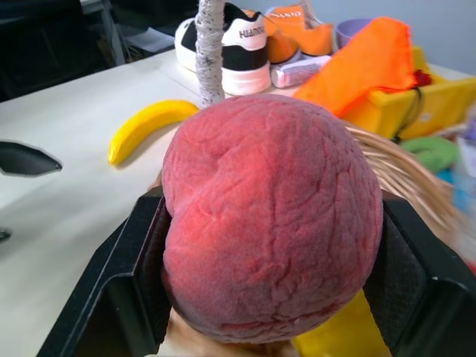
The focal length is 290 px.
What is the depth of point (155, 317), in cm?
6.5
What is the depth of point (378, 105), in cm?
32.9
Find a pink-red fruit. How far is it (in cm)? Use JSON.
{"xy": [271, 216], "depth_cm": 5.8}
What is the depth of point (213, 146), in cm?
6.6
